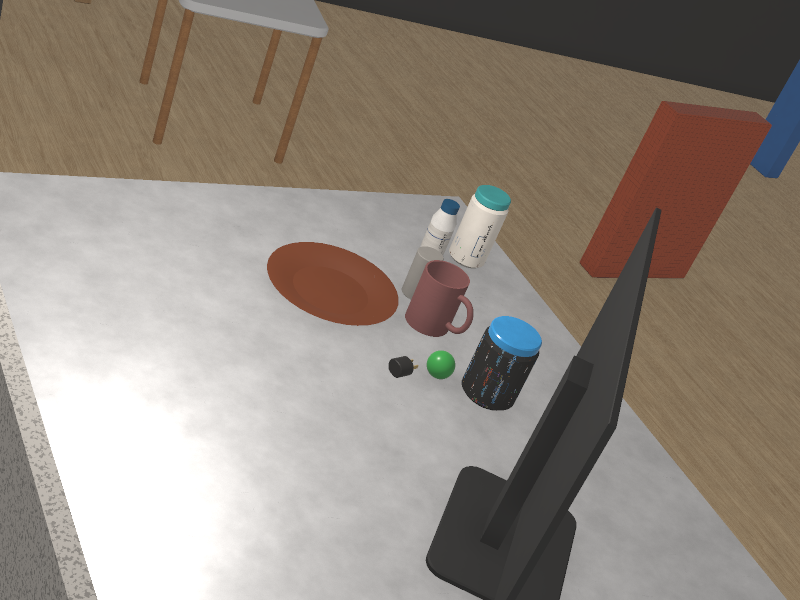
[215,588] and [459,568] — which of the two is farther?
[459,568]

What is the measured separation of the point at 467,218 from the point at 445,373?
377mm

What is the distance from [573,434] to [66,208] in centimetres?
89.5

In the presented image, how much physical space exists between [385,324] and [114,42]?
2.458m

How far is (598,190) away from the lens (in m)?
4.202

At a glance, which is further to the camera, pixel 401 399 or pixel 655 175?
pixel 655 175

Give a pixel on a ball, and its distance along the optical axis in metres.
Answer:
(440, 364), 1.662 metres

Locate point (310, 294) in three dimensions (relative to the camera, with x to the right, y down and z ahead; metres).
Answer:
(-0.137, -0.008, 1.749)

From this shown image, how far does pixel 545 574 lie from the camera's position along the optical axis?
1414 mm

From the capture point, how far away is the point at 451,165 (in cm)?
395.1

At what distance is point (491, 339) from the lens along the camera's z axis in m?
1.628

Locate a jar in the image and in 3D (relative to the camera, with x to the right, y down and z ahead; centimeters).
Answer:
(501,363), at (14.4, 9.0, 161.9)

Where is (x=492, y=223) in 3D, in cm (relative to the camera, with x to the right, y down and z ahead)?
(15.7, -13.0, 193.2)

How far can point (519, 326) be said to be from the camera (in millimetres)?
1653

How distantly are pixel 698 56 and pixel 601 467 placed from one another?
430.2 cm

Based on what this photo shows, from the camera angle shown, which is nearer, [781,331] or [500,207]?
[500,207]

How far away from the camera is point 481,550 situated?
1.410m

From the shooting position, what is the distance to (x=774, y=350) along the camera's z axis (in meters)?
3.648

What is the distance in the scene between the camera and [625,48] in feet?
17.693
